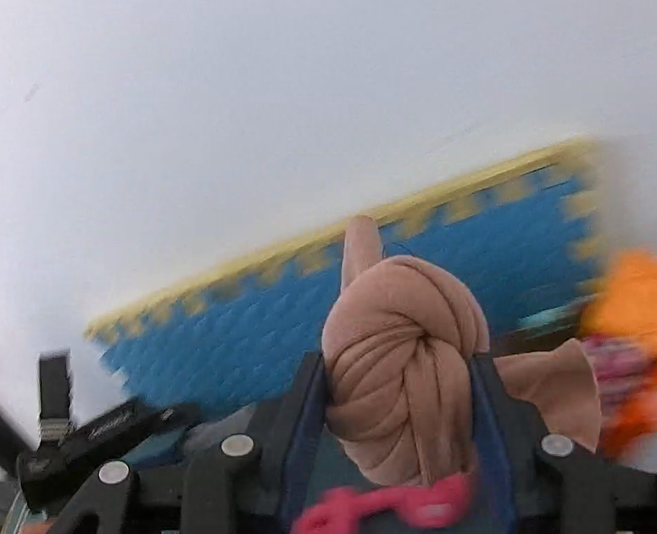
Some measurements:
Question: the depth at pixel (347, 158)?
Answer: Measured from the camera, pixel (347, 158) is 13.9 inches away.

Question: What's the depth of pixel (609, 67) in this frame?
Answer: The distance between the lens and pixel (609, 67) is 11.1 inches.

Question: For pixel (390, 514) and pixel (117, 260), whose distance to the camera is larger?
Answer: Comparing pixel (390, 514) with pixel (117, 260), the object at greater depth is pixel (117, 260).

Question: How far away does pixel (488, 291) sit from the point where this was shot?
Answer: The range from the camera to pixel (488, 291) is 14.6 inches.

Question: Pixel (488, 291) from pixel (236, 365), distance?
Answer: Pixel (488, 291) and pixel (236, 365) are 10.5 inches apart.

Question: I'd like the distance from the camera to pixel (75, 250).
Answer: The picture puts pixel (75, 250) at a depth of 16.7 inches.

